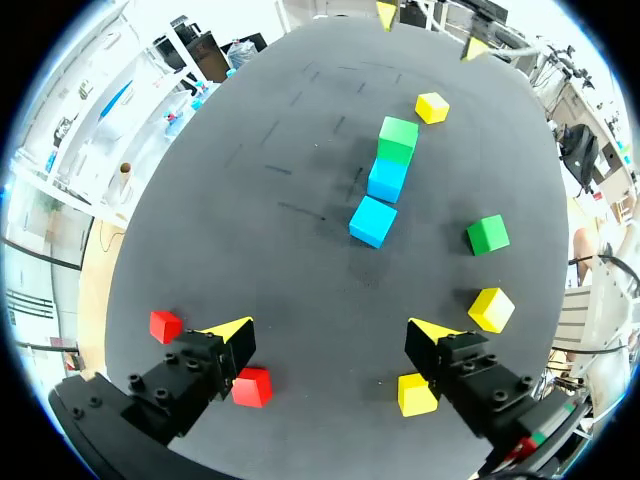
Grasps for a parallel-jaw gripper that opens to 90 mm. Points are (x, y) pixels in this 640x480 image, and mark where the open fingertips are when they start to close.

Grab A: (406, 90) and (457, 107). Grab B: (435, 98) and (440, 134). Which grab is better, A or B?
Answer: B

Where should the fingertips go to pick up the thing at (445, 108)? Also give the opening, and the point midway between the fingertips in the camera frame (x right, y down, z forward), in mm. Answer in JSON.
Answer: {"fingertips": [[402, 103], [457, 123]], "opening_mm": 78, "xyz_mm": [132, -172, 213]}

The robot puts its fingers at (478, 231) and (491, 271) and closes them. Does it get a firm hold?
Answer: No

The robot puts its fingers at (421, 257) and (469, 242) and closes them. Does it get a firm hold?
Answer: No

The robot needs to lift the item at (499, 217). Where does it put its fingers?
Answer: [[476, 265], [486, 213]]

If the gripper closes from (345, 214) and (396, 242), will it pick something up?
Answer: Yes

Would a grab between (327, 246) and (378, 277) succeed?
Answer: No

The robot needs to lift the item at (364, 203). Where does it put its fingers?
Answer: [[346, 214], [397, 240]]

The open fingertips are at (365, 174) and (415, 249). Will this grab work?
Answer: No

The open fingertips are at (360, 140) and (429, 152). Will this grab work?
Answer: Yes

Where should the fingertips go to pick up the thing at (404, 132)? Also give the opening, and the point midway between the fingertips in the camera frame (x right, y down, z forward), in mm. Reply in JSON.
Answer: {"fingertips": [[364, 154], [419, 170]], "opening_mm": 52, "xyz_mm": [57, -75, 176]}

